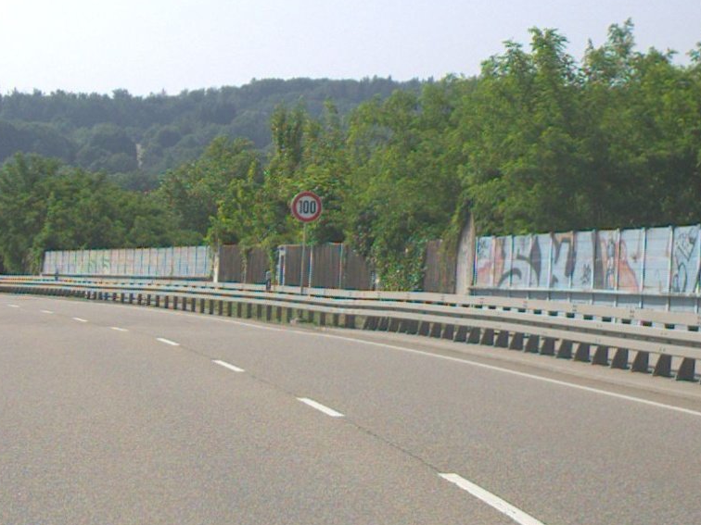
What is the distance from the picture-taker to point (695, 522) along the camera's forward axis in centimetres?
1832

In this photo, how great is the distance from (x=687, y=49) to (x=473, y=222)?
8.66 metres

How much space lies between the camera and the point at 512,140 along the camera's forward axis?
6859 centimetres

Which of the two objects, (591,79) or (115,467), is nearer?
(115,467)

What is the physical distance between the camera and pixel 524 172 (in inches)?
2658

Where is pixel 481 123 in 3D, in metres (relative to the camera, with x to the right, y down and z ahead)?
(3.19, -3.36, 77.61)

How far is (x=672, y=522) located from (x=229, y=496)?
2857 millimetres

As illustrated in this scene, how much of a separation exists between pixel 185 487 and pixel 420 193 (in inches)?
2354

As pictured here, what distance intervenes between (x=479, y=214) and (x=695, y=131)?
10254 mm

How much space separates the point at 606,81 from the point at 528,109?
4629mm

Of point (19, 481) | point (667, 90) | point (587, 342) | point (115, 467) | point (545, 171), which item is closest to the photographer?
point (19, 481)

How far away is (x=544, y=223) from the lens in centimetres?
6973

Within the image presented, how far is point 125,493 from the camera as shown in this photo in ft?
65.2

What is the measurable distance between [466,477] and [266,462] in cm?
202

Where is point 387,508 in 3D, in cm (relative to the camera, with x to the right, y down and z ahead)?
(22, 145, 1879)

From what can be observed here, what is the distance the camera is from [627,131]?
212 feet

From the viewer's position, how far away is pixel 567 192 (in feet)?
212

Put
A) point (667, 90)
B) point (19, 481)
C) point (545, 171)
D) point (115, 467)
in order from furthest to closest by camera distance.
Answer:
point (667, 90), point (545, 171), point (115, 467), point (19, 481)

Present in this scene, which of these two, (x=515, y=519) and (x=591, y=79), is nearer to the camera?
(x=515, y=519)

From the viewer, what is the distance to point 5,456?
23.3 metres

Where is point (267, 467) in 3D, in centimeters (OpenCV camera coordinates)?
(-59, 144, 2245)

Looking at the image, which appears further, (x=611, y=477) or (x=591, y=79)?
(x=591, y=79)

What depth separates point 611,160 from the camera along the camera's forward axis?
64.8 m
